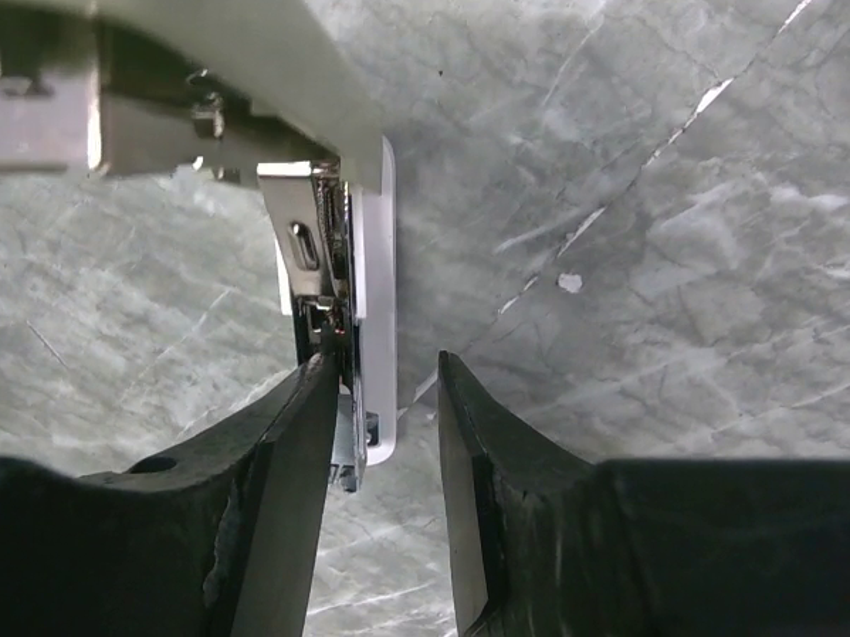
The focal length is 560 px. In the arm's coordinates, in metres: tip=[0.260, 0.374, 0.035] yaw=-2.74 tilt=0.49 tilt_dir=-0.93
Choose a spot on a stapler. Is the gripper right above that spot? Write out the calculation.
Stapler: pixel (376, 277)
Where the gripper would land: (391, 348)
Error right in the picture ~ -0.002 m
Error up in the picture ~ 0.023 m
Picture right, in the arm's axes = (cos(yaw), sin(yaw)) = (cos(-2.74), sin(-2.74)) = (-0.920, -0.391)
Picture up, in the arm's axes = (-sin(yaw), cos(yaw)) = (0.391, -0.920)
Move = error right * picture right + error up * picture up = -0.002 * (-0.920, -0.391) + 0.023 * (0.391, -0.920) = (0.011, -0.020) m
New position = tip + move = (0.260, 0.374) + (0.011, -0.020) = (0.271, 0.354) m
Length of the move = sqrt(0.011**2 + (-0.020)**2) = 0.023 m
Lined up (within 0.02 m)? 0.023 >= 0.02, so no
